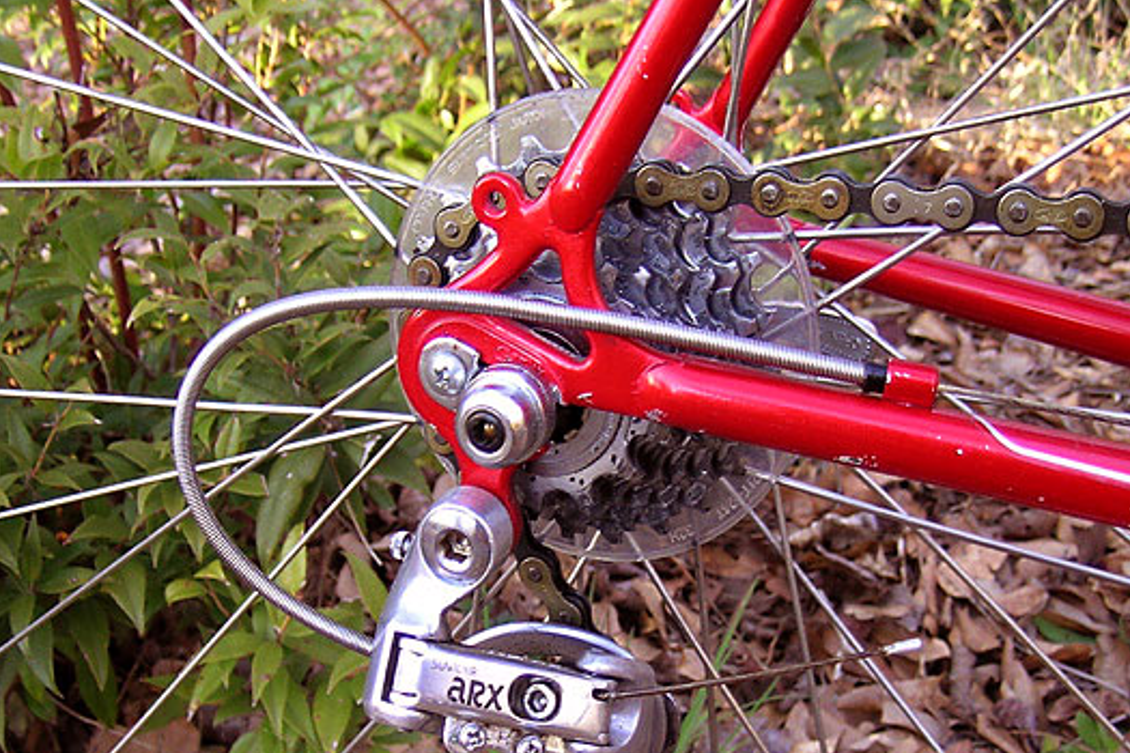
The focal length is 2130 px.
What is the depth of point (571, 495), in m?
0.533
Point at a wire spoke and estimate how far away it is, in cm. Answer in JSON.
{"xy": [87, 394], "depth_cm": 60.8}
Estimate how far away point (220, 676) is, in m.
0.641
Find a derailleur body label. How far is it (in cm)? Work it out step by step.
Position in the image: (498, 691)
Endpoints: (392, 668), (608, 713)
Apparent size = sqrt((608 - 392)^2 + (713 - 668)^2) = 221 px
Physical size ≈ 5.2 cm
Depth = focal length * physical size / apparent size = 2130 * 5.2 / 221 = 50.1 cm
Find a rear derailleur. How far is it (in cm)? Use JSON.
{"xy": [545, 741], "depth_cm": 51.7}
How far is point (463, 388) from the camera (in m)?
0.507
